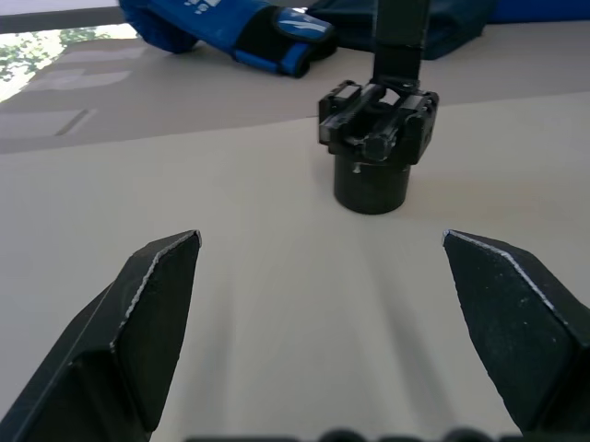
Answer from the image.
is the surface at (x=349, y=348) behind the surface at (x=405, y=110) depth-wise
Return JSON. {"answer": false}
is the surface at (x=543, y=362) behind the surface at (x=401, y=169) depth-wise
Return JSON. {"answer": false}
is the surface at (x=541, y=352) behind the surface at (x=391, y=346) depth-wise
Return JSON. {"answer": false}
